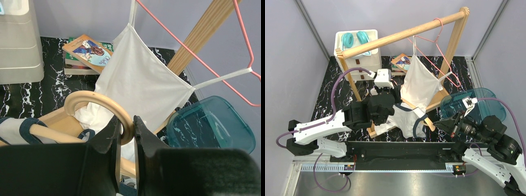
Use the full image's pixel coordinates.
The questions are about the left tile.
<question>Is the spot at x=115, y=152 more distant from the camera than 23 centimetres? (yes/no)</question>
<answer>No</answer>
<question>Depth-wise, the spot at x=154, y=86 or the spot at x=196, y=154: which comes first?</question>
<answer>The spot at x=196, y=154</answer>
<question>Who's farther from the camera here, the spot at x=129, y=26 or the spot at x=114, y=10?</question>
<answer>The spot at x=114, y=10</answer>
